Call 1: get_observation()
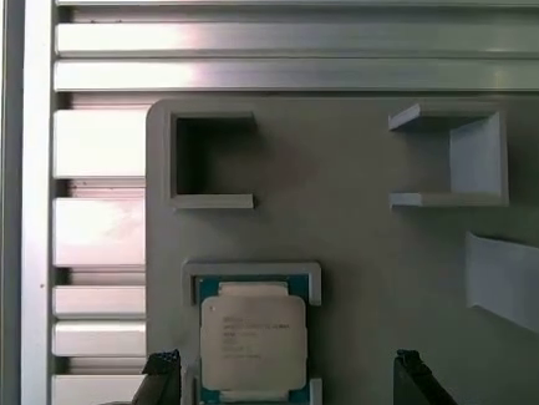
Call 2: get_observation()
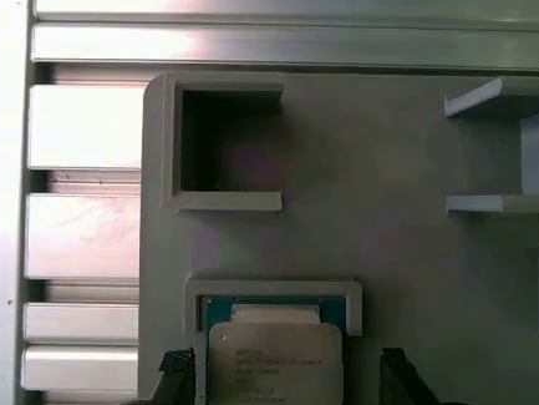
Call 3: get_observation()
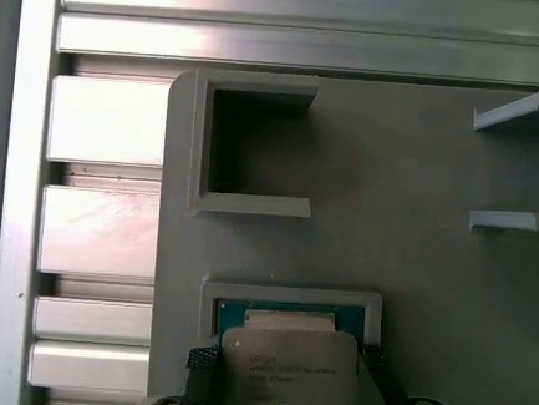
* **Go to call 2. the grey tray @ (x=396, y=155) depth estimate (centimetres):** 17.6
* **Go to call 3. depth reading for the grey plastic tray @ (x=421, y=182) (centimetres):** 17.3
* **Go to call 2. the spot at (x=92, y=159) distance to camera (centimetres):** 17.9
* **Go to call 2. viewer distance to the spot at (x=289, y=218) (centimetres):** 17.5
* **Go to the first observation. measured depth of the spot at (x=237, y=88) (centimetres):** 22.3
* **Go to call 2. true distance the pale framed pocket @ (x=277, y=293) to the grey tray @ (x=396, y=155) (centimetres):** 6.4
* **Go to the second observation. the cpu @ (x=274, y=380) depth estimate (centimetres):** 16.0
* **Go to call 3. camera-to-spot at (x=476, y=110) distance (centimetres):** 17.4
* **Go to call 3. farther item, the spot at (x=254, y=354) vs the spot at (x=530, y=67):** spot at (x=530, y=67)
